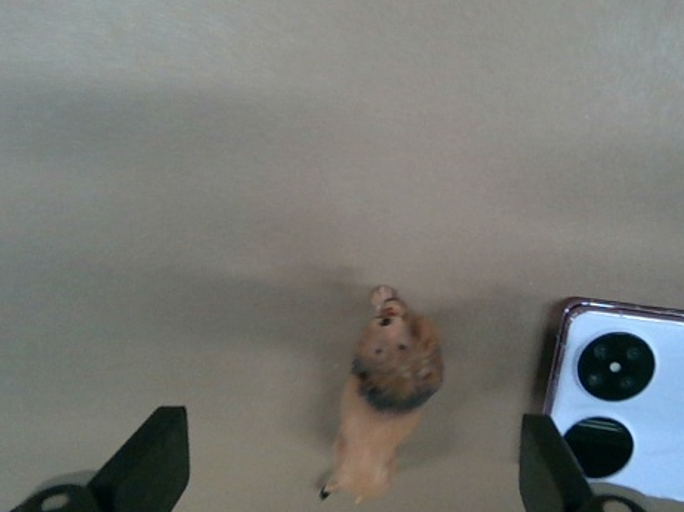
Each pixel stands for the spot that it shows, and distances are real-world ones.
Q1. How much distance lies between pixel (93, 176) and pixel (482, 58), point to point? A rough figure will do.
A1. 0.18 m

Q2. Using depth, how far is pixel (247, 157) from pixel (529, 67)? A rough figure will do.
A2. 0.12 m

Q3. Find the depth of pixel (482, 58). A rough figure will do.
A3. 0.22 m

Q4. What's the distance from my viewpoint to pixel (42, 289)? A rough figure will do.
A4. 0.28 m

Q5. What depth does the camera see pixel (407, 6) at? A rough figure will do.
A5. 0.22 m

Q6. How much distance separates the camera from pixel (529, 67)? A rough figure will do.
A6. 0.22 m

